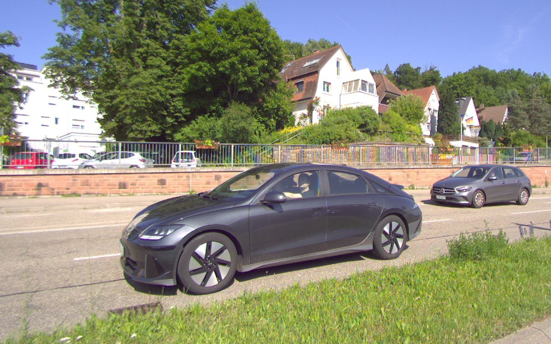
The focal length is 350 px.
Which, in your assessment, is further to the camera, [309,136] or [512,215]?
[309,136]

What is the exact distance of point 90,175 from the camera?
13.6 meters

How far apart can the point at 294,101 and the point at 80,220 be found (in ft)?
95.3

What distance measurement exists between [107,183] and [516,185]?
52.5 feet

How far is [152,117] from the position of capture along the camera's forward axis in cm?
2884

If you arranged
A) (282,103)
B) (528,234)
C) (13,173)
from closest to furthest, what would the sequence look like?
(528,234)
(13,173)
(282,103)

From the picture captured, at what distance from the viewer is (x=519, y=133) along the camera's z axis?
59907 mm

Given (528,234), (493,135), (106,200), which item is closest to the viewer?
(528,234)

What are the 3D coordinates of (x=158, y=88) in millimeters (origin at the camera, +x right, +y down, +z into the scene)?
(-8905, -6146, 26958)

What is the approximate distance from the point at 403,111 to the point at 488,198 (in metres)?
23.1

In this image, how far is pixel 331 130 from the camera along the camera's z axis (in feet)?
81.2

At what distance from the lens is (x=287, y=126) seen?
98.5ft

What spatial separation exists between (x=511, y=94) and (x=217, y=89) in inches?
2614

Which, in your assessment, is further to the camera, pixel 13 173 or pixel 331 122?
pixel 331 122

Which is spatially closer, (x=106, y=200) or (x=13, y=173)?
(x=106, y=200)

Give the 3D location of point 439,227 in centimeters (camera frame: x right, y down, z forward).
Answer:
(387, 125, 794)

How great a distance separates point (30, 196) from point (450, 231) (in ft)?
43.9

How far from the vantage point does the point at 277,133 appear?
27179mm

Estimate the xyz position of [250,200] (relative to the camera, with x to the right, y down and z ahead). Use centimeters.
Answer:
(-31, 35, 437)

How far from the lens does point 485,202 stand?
1277 cm

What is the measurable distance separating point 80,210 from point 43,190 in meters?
4.21

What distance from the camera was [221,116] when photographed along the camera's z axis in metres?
24.0

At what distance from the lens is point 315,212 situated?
458cm
